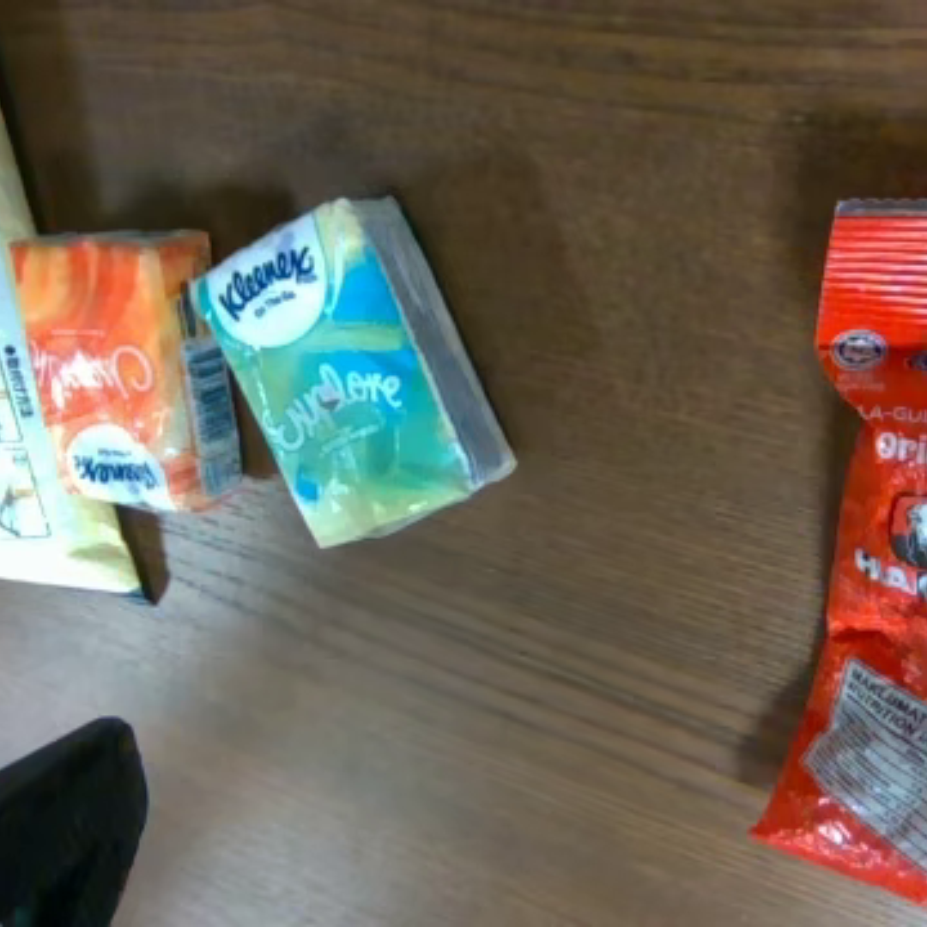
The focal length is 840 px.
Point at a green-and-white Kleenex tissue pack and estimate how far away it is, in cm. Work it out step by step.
Position in the image: (325, 310)
Endpoints: (283, 228), (426, 514)
Apparent size = √((426 - 283)² + (514 - 228)²) = 320 px
Actual size ≈ 7.3 cm
Distance from the camera = focal length · actual size / apparent size = 840 · 7.3 / 320 = 19.2 cm
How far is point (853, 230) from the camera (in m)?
0.150
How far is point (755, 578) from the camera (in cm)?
20.4
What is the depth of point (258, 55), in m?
0.209
